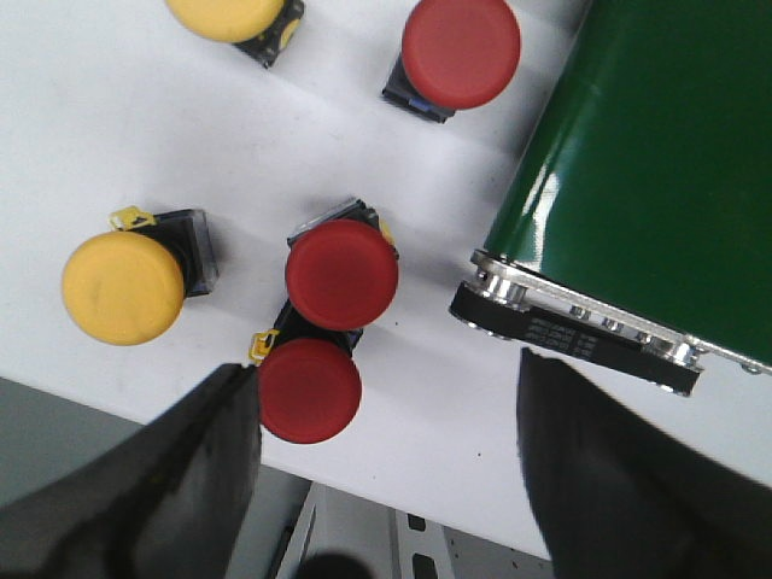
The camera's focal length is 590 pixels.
[request] After rotating this photo by 180 degrees, is the yellow button at (x=122, y=280) to the right or left of the red button at (x=460, y=42)?
[reply] Right
[request] If someone said the yellow button at (x=122, y=280) is to the right of the red button at (x=460, y=42) in this photo, would they be right?
[reply] No
